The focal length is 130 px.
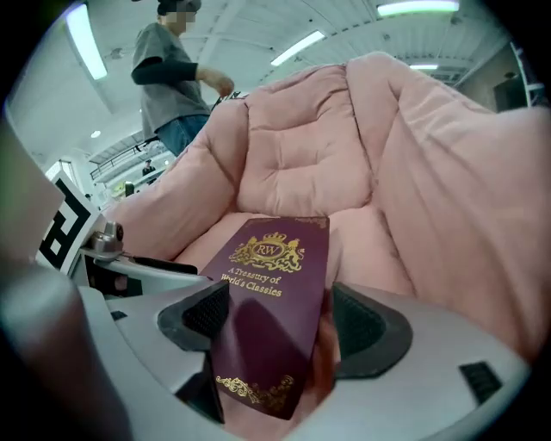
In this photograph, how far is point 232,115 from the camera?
383mm

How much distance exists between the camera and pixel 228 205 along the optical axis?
35.3 centimetres

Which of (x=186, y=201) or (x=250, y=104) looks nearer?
(x=186, y=201)

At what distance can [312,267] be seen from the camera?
0.110 m

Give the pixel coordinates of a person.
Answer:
(172, 77)

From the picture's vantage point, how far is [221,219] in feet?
1.074

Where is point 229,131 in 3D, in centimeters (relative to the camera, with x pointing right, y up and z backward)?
(-16.1, 28.7, -37.2)

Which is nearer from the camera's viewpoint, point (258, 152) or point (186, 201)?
point (186, 201)

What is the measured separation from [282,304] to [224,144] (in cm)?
44.2

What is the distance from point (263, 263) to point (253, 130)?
447 mm

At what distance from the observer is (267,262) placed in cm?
12.6

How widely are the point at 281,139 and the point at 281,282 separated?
398mm

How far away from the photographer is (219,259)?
134mm

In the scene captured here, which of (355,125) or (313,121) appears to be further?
(313,121)

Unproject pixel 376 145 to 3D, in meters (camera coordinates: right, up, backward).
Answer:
(0.209, 0.150, -0.213)

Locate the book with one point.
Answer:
(266, 319)

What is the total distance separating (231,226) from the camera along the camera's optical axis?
0.290 metres

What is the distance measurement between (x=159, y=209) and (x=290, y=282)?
28.4cm

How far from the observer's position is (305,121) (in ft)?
1.126
